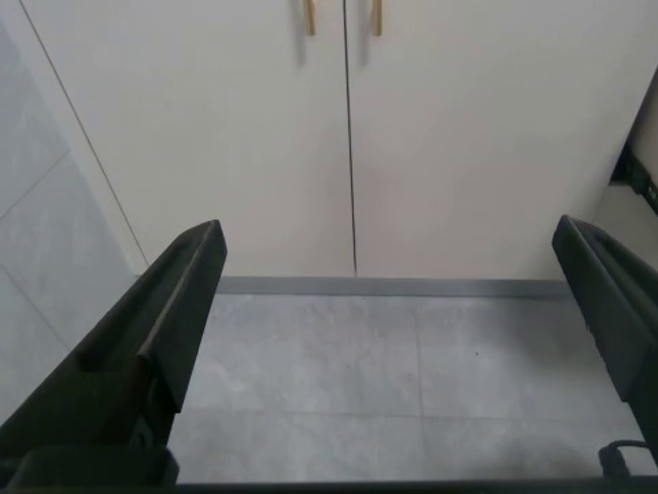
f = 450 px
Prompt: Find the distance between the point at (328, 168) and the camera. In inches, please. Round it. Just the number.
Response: 29

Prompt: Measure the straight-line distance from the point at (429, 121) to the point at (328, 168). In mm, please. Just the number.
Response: 176

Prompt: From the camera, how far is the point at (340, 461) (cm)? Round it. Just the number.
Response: 76

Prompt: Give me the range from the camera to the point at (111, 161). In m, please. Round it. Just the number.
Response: 0.74

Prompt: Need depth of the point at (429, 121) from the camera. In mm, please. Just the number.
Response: 656

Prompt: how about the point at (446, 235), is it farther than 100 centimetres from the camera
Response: No.

